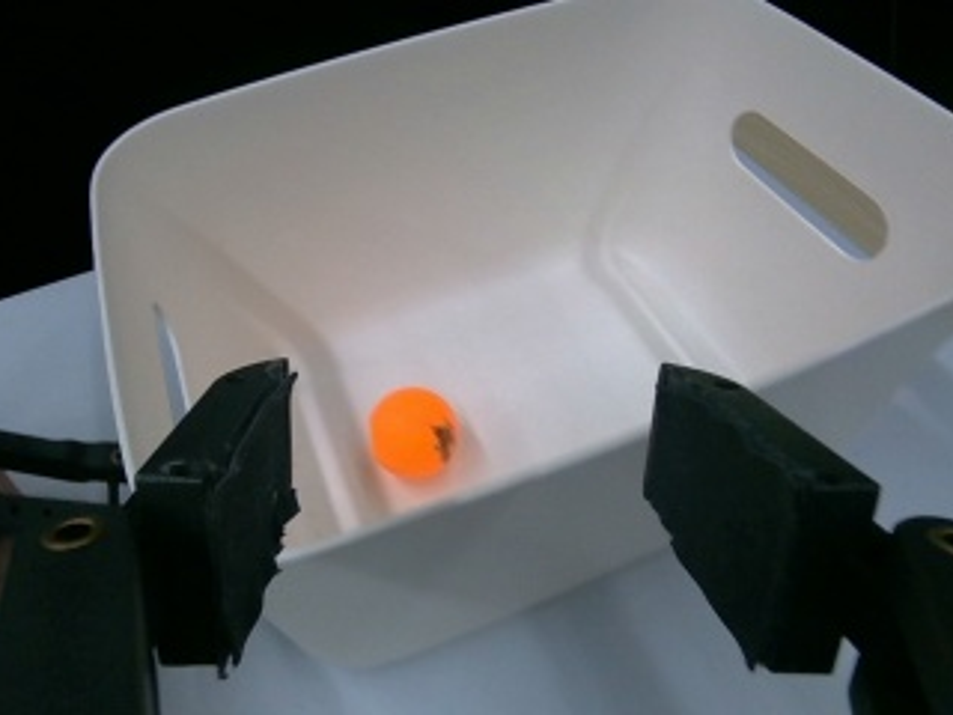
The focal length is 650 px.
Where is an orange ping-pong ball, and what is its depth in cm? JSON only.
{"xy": [415, 424], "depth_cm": 28.6}
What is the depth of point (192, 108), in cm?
23.6
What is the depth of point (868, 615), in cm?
6.6
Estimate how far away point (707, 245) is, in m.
0.315
